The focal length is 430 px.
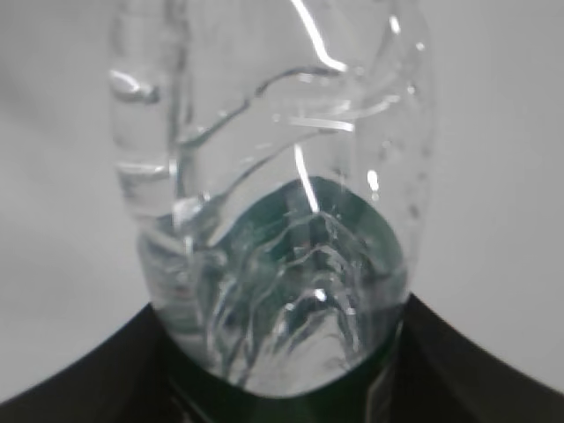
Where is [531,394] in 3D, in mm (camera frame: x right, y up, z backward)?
(37, -30, -65)

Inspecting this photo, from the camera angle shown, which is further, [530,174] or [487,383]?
[530,174]

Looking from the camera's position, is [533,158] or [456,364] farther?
[533,158]

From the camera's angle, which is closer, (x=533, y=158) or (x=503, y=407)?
(x=503, y=407)

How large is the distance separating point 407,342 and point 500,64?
0.289 m

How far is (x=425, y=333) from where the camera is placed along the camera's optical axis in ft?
0.279

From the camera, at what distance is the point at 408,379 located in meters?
0.086

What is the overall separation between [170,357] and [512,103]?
1.027 ft

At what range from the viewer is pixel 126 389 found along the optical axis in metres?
0.068

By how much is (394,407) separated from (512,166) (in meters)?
0.281

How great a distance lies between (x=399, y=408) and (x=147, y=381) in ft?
0.171

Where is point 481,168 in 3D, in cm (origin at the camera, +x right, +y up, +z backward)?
(14.8, 2.0, -32.7)

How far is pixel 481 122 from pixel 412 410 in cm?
28.3

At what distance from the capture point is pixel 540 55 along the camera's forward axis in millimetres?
311

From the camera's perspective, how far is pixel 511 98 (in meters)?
0.317

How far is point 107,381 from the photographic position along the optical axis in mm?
70

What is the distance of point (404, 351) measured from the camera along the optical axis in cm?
8.8

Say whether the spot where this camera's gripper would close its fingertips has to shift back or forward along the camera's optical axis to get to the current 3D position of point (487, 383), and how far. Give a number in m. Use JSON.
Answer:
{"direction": "back", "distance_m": 0.053}

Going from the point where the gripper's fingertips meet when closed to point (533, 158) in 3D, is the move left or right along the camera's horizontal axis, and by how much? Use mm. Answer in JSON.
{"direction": "right", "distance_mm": 187}

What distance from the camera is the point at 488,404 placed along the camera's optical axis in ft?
0.204

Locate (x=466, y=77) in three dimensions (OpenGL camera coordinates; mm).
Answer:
(132, 85, -315)

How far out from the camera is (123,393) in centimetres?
6.6

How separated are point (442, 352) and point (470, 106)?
280 mm

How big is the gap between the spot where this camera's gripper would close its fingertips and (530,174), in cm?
28.0

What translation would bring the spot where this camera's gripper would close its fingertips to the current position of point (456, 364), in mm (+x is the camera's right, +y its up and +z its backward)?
(31, -3, 47)
